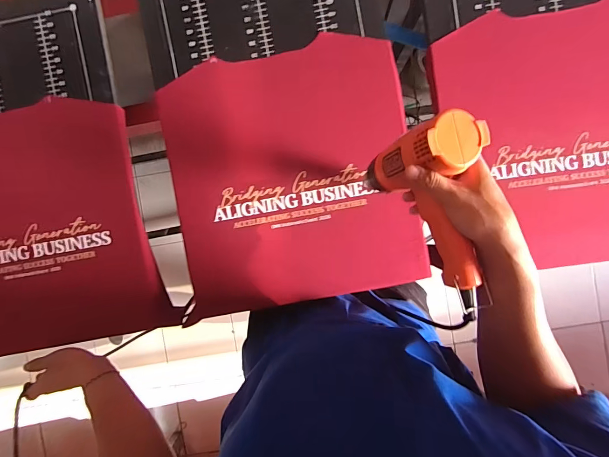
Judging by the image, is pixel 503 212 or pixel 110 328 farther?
pixel 110 328

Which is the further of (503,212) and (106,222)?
(106,222)

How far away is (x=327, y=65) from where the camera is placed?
56.1 centimetres

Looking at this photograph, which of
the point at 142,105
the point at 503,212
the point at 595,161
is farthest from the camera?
the point at 142,105

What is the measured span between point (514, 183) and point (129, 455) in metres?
0.707

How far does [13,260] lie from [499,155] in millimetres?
856

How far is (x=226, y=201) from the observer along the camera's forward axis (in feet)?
1.903

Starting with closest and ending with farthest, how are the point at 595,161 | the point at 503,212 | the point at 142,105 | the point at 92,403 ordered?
1. the point at 503,212
2. the point at 92,403
3. the point at 595,161
4. the point at 142,105

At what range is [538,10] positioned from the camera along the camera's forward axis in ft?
1.845

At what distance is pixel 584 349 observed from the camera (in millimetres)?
1602

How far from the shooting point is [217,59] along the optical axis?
575mm

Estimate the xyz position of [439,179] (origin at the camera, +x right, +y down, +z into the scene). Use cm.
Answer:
(13.8, -5.0, 34.9)

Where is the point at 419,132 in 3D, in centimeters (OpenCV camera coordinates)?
(11.8, -9.9, 35.0)

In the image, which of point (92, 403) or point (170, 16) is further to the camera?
point (170, 16)

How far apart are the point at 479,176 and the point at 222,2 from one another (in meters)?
0.510

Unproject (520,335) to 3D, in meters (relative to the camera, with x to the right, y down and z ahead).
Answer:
(0.232, 0.115, 0.366)

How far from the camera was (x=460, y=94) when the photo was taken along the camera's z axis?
56.5cm

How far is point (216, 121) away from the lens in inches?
22.50

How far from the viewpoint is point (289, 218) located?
576 mm

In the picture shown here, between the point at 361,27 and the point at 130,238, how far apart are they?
0.526m

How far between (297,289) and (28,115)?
22.45 inches

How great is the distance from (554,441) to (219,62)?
0.634m

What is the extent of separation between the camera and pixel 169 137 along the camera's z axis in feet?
1.880
